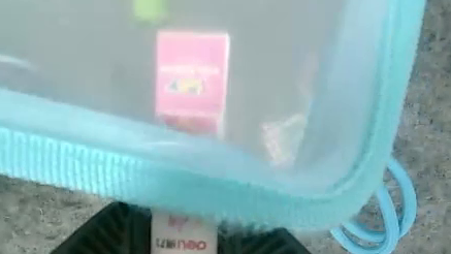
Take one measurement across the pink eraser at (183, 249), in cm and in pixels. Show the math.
Real size ≈ 1.7 cm
Edges: (151, 248), (217, 251)
Apparent size = √((217 - 151)² + (251 - 248)²) = 66 px
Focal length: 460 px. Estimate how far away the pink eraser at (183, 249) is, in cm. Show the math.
Distance from the camera = focal length × real size / apparent size = 460 × 1.7 / 66 = 11.8 cm
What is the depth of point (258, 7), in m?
0.17
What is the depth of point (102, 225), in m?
0.11
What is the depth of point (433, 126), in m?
0.21
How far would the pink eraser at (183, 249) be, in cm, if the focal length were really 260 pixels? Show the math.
Distance from the camera = focal length × real size / apparent size = 260 × 1.7 / 66 = 6.7 cm
